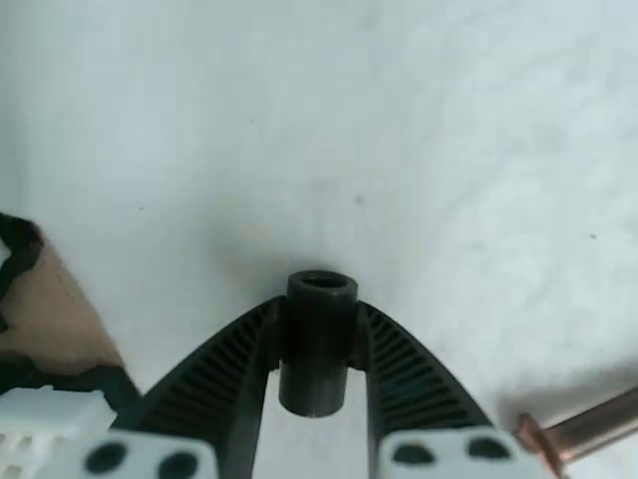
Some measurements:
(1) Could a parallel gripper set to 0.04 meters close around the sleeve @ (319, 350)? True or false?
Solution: True
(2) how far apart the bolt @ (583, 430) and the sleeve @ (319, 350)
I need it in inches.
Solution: Approx. 3.0 inches
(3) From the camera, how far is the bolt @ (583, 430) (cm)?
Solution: Approx. 12.2 centimeters
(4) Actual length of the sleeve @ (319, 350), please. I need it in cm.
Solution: Approx. 3.9 centimeters
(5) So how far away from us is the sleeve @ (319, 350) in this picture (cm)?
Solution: Approx. 11.6 centimeters
